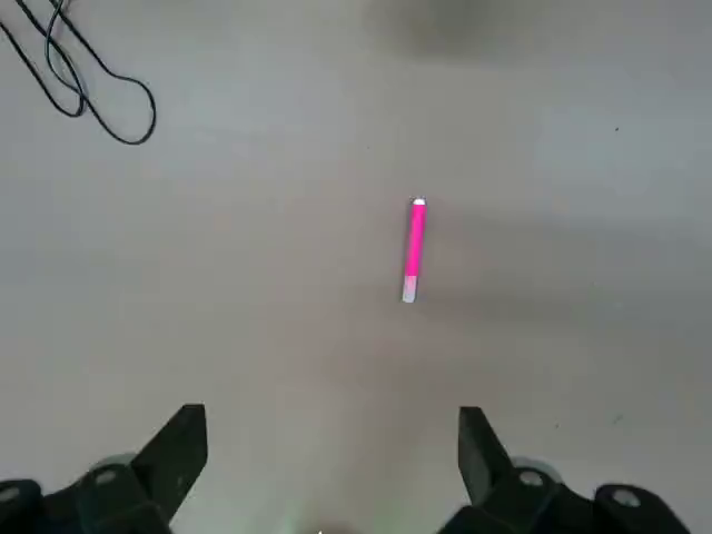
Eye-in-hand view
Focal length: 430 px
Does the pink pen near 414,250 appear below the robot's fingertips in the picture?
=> no
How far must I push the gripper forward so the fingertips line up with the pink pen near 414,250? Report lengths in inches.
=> 15.6 in
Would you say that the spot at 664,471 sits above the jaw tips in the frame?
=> no
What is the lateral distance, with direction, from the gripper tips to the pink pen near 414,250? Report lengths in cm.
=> 7.2 cm right
